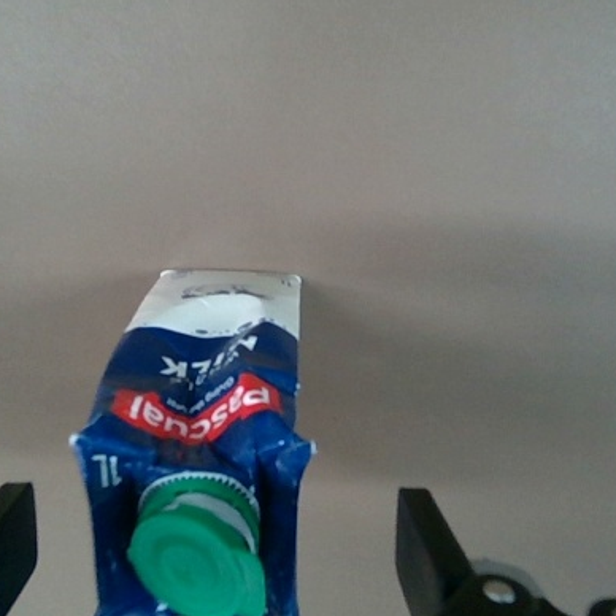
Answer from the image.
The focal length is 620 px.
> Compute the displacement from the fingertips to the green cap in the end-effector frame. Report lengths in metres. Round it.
My fingers reach the green cap once I move 0.01 m left, 0.00 m down and 0.02 m back.
